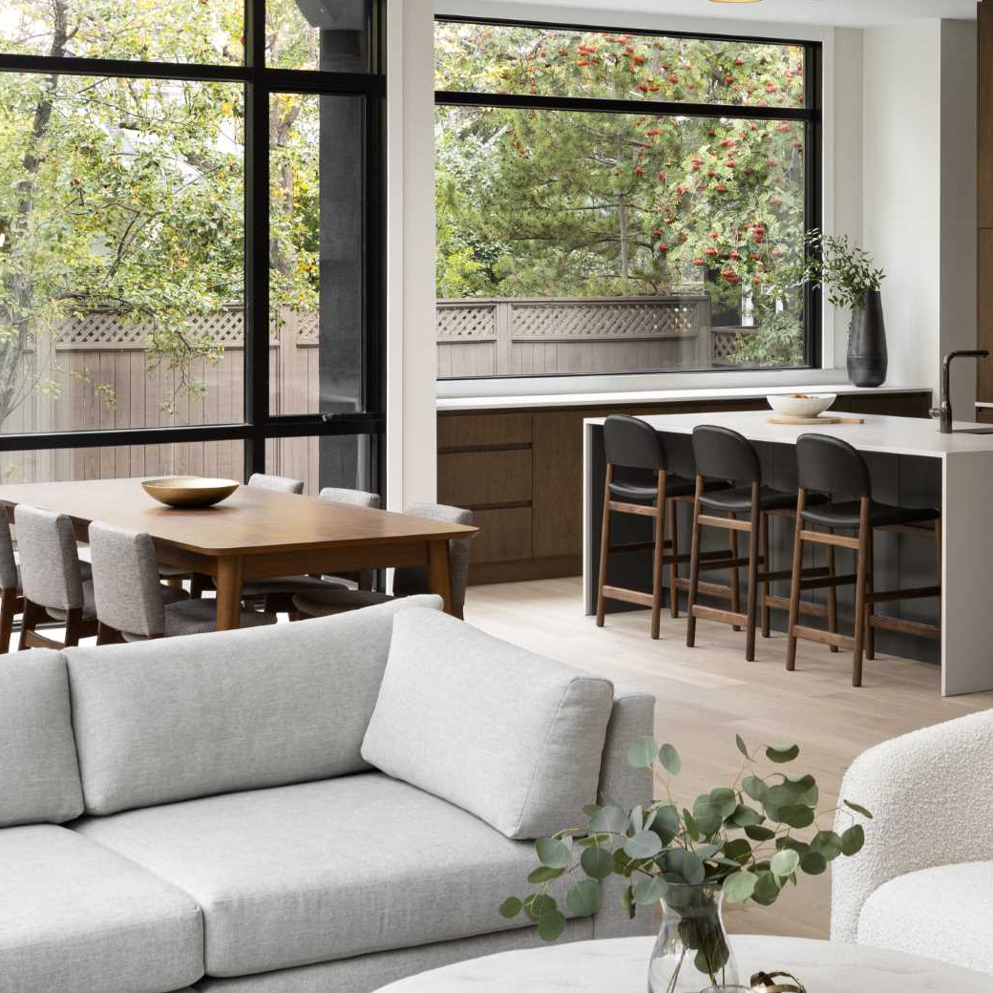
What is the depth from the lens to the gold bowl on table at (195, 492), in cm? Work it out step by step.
Opposite edges: (141, 485), (239, 485)
Real size across the line of sight ≈ 31.3 cm
Size in pixels = 239 − 141 = 98 px
Focal length ≈ 2090 px
Distance from the camera = focal length × real size / size in pixels = 2090 × 31.3 / 98 = 667.5 cm
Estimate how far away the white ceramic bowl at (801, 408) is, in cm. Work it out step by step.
Opposite edges: (766, 398), (836, 398)
Real size across the line of sight ≈ 28.1 cm
Size in pixels = 836 − 766 = 70 px
Distance from the camera = focal length × real size / size in pixels = 2090 × 28.1 / 70 = 839.0 cm
